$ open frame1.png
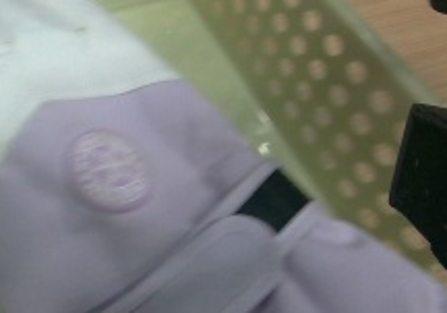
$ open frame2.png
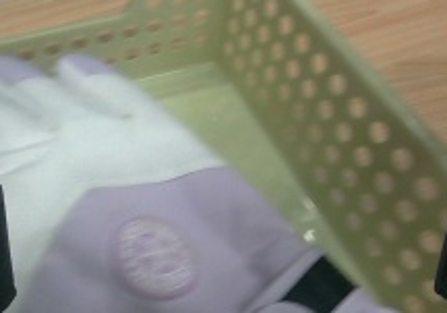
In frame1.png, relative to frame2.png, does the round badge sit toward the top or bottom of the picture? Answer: top
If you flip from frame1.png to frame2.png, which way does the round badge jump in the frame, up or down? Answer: down
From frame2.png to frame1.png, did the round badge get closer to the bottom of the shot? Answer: no
